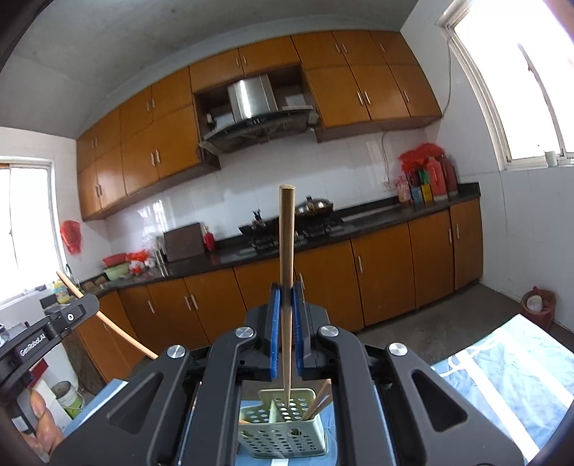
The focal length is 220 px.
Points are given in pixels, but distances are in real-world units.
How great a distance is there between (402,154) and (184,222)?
2.196m

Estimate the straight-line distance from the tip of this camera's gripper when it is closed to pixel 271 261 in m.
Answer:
1.276

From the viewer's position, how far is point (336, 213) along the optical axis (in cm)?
191.8

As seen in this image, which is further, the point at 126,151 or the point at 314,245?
the point at 126,151

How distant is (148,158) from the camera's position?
5.067 ft

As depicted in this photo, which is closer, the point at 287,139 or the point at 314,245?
the point at 314,245

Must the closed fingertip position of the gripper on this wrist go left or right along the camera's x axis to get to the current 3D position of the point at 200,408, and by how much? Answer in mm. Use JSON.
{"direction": "left", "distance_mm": 24}

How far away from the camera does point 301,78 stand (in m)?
1.576

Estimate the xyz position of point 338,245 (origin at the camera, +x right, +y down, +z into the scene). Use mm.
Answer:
(322, 81, 1368)

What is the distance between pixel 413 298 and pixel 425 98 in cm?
169.2

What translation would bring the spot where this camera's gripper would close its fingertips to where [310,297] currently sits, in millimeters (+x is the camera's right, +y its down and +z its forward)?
(153, 390, 1290)

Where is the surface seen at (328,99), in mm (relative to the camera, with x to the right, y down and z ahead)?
(319, -1016, 1443)

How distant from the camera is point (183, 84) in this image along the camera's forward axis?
1.451 m

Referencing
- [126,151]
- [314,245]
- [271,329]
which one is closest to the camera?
[271,329]

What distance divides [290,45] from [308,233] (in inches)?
63.21

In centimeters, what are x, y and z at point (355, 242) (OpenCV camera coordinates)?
(43.4, 6.3, 136.0)

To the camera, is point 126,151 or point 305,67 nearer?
point 305,67

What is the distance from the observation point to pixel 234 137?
5.044 feet

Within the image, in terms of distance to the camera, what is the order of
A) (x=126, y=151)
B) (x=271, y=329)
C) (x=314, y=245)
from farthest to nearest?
(x=126, y=151) → (x=314, y=245) → (x=271, y=329)

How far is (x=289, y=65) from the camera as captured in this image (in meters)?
1.431

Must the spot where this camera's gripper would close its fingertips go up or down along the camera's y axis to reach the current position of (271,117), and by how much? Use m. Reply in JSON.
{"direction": "up", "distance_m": 0.846}

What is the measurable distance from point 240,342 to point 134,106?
2.373 meters

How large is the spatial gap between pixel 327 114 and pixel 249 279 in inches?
51.32

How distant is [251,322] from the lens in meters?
0.089

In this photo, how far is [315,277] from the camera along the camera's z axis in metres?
1.399

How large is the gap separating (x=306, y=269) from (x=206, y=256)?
0.890 metres

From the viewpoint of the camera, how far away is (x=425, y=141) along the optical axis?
1.789 meters
